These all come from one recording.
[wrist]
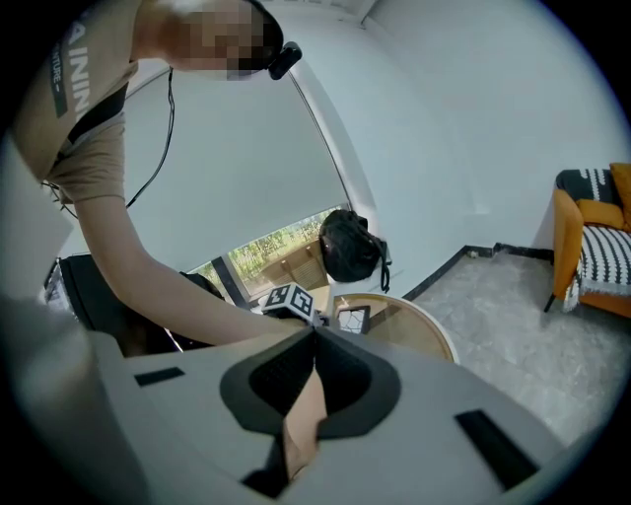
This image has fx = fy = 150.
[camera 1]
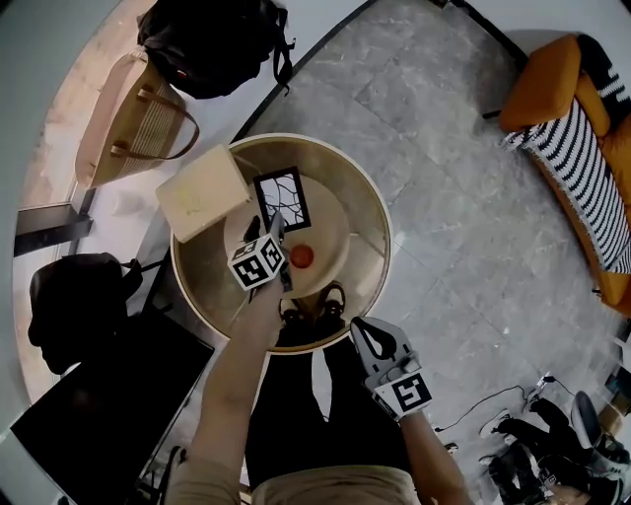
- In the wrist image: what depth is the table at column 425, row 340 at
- Roughly 27 cm.
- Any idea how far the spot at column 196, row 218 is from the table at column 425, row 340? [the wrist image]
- About 109 cm.
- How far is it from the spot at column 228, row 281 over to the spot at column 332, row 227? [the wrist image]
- Just about 70 cm.
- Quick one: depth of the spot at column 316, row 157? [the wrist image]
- Roughly 83 cm from the viewpoint.
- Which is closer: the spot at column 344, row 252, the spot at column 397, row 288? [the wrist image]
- Going with the spot at column 344, row 252.
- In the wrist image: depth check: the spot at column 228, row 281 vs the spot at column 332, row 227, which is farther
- The spot at column 228, row 281, I'd say.
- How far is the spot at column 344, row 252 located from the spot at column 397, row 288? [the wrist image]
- Straight line: 50 cm.
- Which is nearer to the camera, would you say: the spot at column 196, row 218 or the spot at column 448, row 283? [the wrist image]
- I'd say the spot at column 196, row 218.
